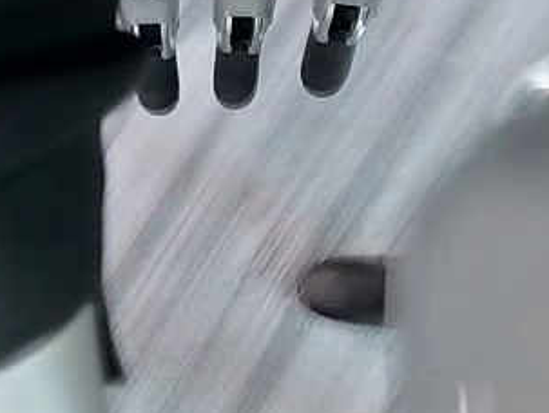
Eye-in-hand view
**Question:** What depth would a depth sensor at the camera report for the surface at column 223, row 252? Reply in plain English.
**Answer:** The surface at column 223, row 252 has a depth from the camera of 577 millimetres.

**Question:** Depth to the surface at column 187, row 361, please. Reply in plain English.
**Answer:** From where the picture was taken, the surface at column 187, row 361 is about 571 millimetres away.

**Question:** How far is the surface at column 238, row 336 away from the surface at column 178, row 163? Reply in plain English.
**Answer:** The real-world distance between the surface at column 238, row 336 and the surface at column 178, row 163 is approximately 190 millimetres.

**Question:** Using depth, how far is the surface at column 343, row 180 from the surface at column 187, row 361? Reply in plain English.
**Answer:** The 3D distance between the surface at column 343, row 180 and the surface at column 187, row 361 comes to 242 millimetres.

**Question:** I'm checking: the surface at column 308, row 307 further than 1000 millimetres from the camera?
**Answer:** no

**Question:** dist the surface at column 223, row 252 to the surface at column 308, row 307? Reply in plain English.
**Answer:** A string stretched from the surface at column 223, row 252 to the surface at column 308, row 307 would measure 100 millimetres.

